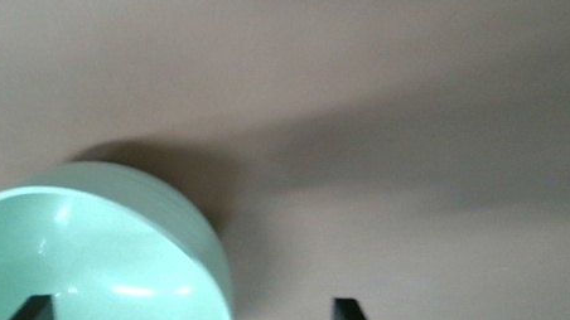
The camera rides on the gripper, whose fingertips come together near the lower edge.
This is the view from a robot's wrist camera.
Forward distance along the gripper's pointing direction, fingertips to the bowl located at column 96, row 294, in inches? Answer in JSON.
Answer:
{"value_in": 3.9}
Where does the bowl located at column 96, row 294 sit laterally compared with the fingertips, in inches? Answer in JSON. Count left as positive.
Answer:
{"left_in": 2.4}
